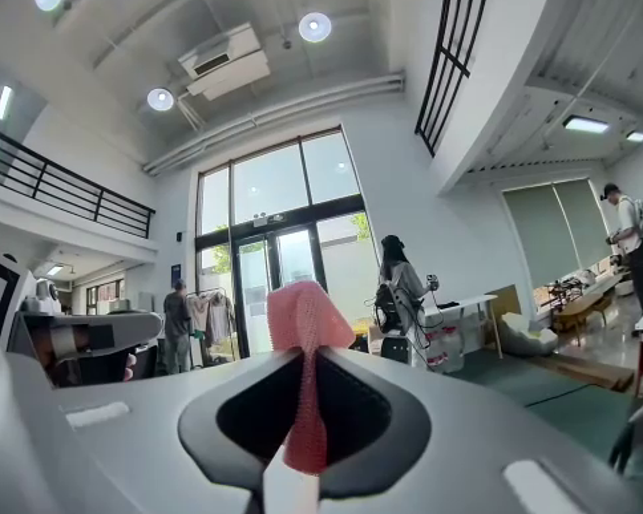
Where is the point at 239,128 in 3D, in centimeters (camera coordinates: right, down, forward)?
(-158.0, -251.6, 333.8)

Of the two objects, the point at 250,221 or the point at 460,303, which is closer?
the point at 460,303

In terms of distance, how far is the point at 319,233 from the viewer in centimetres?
331.1

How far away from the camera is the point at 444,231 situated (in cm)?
263.3

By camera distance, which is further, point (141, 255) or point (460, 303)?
point (141, 255)

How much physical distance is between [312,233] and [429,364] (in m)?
2.469

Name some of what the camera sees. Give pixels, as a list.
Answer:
- cloth (308, 351)

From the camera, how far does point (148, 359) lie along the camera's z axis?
2.412 ft

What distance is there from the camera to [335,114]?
10.957 ft

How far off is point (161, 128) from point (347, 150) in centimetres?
448.6

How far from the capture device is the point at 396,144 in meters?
2.994

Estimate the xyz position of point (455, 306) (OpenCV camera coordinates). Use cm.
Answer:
(145.5, 54.1, 195.9)

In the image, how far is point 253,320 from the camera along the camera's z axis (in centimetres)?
322.2

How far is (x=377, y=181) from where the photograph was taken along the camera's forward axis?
9.754 feet

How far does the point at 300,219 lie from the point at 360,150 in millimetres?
1557

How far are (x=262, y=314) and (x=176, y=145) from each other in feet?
14.701

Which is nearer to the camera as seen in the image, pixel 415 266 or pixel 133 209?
pixel 415 266

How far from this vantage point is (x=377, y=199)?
9.599 feet
